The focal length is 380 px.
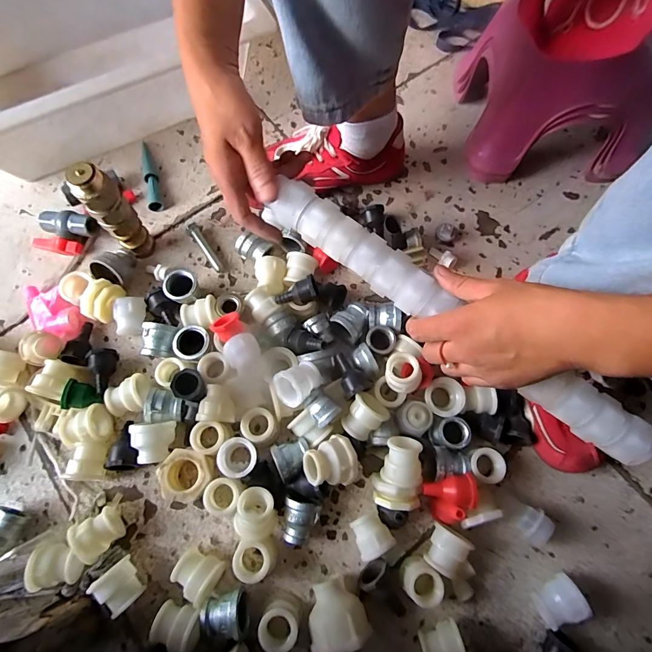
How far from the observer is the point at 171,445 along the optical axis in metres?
0.432

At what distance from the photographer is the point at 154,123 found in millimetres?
573

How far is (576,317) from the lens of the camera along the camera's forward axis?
243 millimetres

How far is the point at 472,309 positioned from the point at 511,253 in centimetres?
30.4

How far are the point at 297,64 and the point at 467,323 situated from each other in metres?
0.247

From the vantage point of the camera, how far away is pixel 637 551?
411mm

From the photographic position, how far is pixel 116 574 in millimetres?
371

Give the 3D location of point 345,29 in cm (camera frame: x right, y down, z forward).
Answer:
(1.5, -22.6, 29.3)

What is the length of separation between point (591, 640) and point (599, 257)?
376 mm

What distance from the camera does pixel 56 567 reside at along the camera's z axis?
371 millimetres

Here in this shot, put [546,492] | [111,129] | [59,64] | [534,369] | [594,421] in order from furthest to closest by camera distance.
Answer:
[59,64]
[111,129]
[546,492]
[594,421]
[534,369]

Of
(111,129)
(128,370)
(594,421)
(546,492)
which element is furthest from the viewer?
(111,129)

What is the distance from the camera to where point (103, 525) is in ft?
1.283

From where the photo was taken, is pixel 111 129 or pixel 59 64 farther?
pixel 59 64

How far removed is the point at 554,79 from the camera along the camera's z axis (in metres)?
0.452

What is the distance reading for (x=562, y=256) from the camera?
1.160 feet

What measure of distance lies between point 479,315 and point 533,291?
38 millimetres

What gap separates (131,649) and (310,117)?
55.0cm

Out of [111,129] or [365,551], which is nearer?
[365,551]

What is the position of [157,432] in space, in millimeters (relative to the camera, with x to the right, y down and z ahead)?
(-182, 116, 416)

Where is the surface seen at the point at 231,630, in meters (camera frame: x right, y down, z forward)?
(-0.088, 0.283, 0.358)

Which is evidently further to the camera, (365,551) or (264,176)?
(365,551)

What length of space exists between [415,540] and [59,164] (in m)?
0.691
